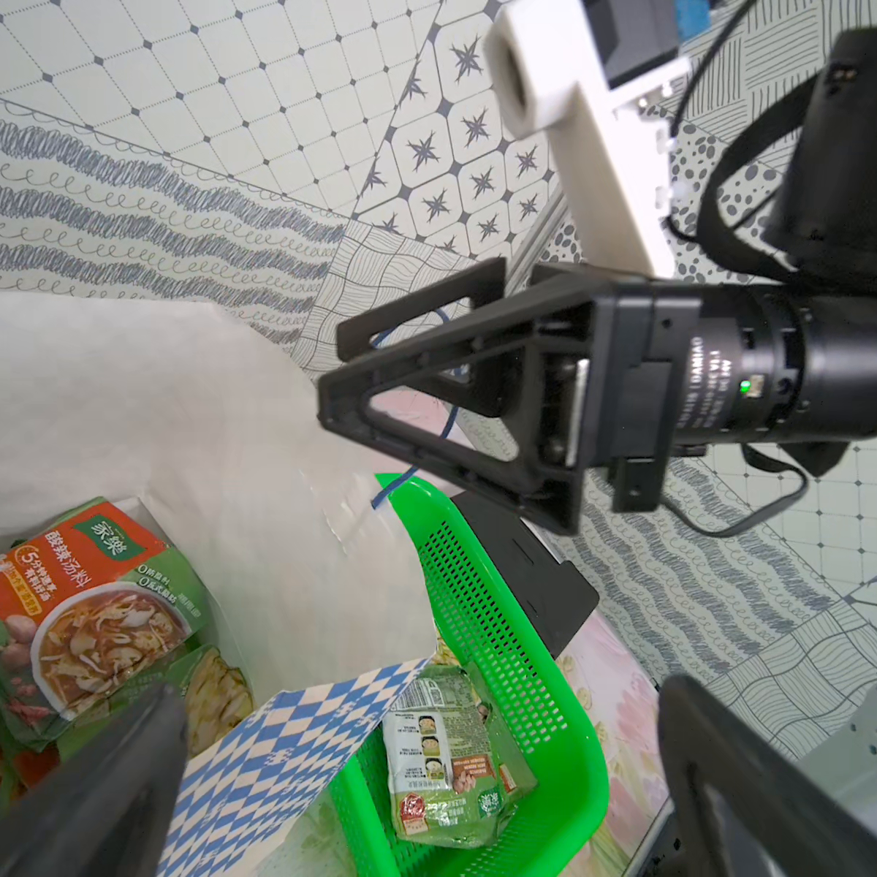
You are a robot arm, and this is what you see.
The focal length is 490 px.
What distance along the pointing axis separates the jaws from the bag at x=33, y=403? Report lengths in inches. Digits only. 8.6
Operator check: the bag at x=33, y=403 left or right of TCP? left
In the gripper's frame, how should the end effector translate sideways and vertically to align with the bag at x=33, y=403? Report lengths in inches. 9.5 to the left, then 1.5 down
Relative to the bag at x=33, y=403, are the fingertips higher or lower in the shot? lower
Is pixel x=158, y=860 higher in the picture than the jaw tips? no
